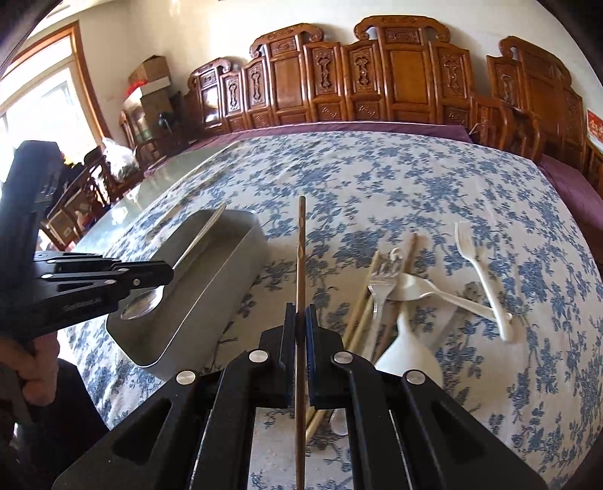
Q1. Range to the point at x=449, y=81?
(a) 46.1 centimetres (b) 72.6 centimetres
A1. b

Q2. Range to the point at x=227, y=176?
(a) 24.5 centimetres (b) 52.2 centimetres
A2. b

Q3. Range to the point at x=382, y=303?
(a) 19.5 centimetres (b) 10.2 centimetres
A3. a

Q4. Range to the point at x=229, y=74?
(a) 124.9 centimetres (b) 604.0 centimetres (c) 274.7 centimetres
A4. a

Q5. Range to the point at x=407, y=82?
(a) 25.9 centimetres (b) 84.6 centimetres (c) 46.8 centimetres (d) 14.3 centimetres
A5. b

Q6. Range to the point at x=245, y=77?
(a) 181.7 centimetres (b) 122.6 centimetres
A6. b

